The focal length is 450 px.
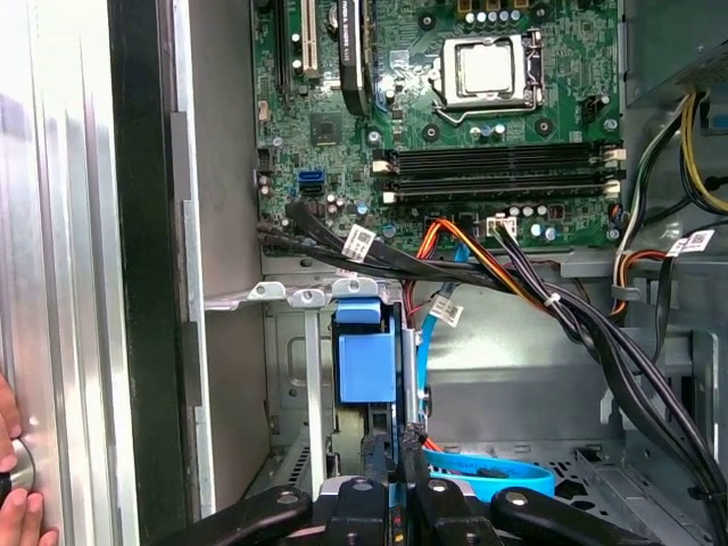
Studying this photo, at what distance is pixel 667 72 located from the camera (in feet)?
0.852

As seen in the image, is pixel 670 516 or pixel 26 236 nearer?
pixel 670 516

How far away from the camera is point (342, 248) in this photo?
0.247 meters

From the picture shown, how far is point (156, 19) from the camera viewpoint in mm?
155

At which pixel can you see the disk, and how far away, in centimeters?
[366,354], 17.2 centimeters

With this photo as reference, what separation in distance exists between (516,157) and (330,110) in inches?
5.09

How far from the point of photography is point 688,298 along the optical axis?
0.234 meters

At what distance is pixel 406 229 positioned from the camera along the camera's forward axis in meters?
0.307

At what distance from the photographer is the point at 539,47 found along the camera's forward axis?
0.970 ft

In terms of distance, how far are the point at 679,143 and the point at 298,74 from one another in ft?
0.854

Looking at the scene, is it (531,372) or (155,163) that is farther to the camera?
(531,372)

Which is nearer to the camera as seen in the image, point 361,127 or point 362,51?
point 362,51

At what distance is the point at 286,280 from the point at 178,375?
0.169m

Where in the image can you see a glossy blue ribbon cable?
(484, 469)

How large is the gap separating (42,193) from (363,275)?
0.268 meters

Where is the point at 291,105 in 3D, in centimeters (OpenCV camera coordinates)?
(-5.0, -11.9, 30.9)

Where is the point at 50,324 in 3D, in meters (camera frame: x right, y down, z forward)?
(-0.244, 0.036, 0.346)

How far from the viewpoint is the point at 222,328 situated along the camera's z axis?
245 mm

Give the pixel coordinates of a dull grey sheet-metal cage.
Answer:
(298, 298)

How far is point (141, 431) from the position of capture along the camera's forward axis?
16.1 centimetres
